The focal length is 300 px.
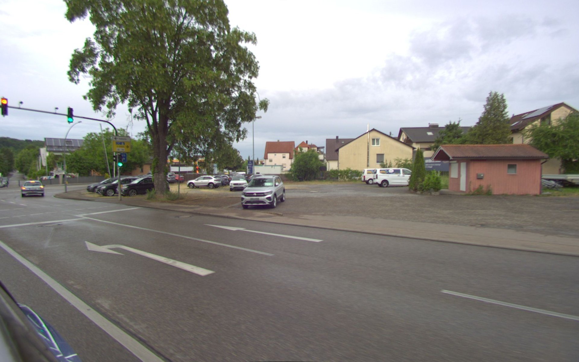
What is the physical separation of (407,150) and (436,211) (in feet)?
127

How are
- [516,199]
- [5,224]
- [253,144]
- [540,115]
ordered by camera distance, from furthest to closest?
1. [540,115]
2. [253,144]
3. [516,199]
4. [5,224]

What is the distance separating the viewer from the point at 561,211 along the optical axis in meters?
12.0

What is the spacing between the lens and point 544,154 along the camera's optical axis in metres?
18.5

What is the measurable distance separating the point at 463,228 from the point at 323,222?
4.12 m

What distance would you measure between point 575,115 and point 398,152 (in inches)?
838

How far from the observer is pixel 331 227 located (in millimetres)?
9126

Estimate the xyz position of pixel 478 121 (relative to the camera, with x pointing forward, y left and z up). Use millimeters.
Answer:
(46972, -30218, 8948)

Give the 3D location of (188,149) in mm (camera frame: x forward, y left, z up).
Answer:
(23948, 7638, 2388)

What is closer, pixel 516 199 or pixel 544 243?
pixel 544 243

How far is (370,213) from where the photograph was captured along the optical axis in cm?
1286

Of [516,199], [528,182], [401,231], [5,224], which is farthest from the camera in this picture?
[528,182]

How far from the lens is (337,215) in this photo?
1240 cm

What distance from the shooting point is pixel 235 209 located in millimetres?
15012

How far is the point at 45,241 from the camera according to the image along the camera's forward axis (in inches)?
307

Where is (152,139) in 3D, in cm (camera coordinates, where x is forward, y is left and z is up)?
(2282, 1004, 299)

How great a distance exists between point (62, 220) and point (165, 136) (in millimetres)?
8980

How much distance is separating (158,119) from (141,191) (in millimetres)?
7805

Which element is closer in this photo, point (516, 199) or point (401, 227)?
point (401, 227)

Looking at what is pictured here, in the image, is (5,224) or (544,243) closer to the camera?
(544,243)

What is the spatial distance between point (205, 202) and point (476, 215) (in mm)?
14343

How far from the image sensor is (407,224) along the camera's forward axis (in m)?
9.54

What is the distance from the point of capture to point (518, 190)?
1913 cm
